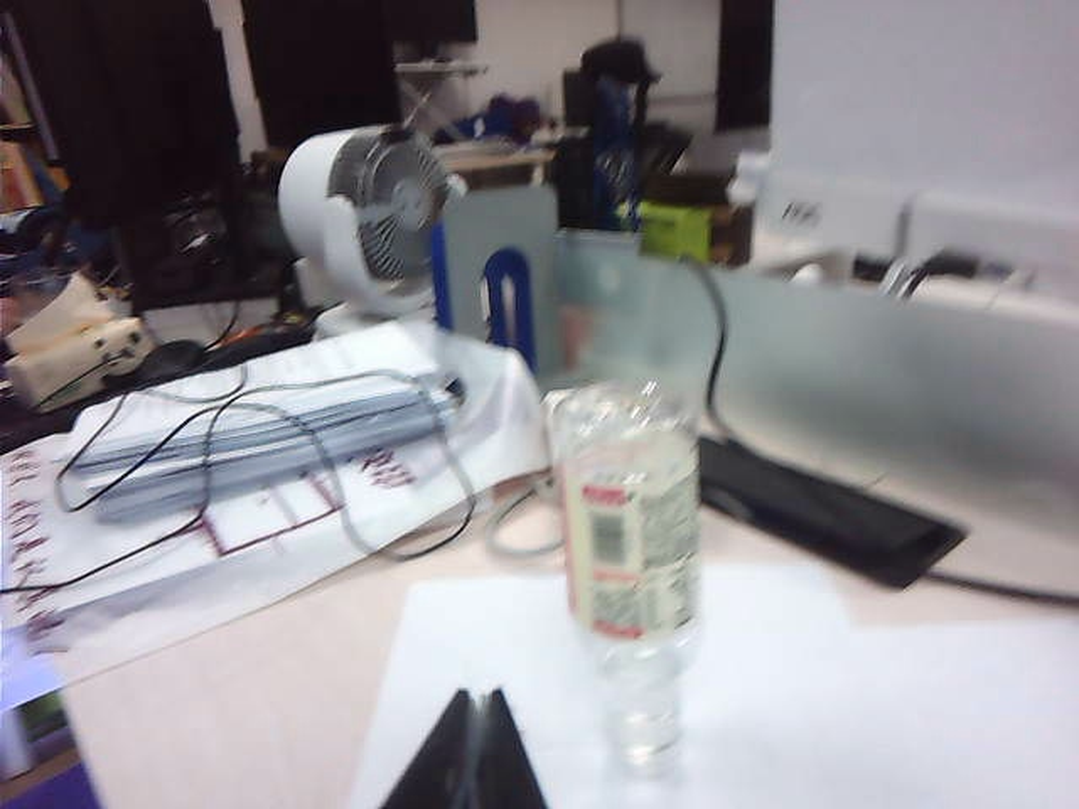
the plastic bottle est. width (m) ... 0.059
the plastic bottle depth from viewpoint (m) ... 0.324
